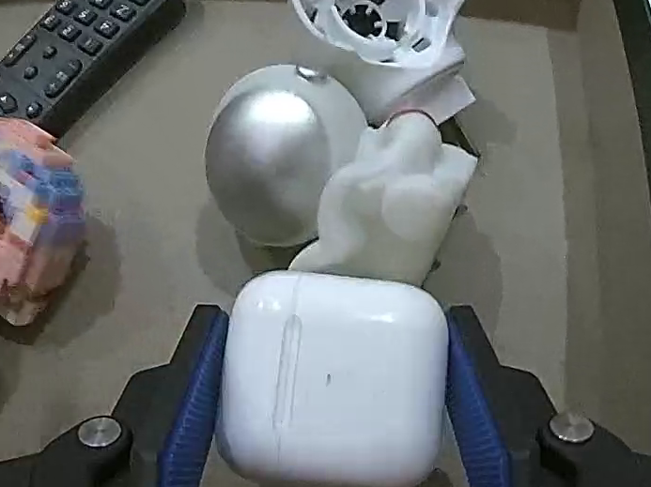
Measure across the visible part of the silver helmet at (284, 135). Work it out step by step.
Physical span ≈ 4.7 cm
Opposite edges: (236, 233), (318, 69)
Apparent span = sqrt((318 - 236)^2 + (233 - 69)^2) = 183 px
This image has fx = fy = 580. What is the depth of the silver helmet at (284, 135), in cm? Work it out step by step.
Distance from the camera = focal length * physical span / apparent span = 580 * 4.7 / 183 = 14.9 cm
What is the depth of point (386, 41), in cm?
15.2
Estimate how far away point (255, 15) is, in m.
0.215
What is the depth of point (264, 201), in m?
0.140
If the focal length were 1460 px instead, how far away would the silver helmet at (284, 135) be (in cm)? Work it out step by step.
Distance from the camera = focal length * physical span / apparent span = 1460 * 4.7 / 183 = 37.5 cm
